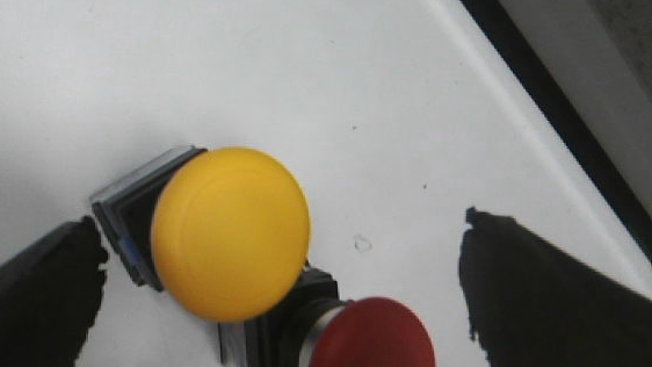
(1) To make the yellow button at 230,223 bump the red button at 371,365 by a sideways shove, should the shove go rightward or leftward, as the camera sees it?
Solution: Rightward
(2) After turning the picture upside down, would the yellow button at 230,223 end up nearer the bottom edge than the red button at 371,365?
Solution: Yes
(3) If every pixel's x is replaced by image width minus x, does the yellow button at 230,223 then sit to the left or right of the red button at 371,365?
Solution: Right
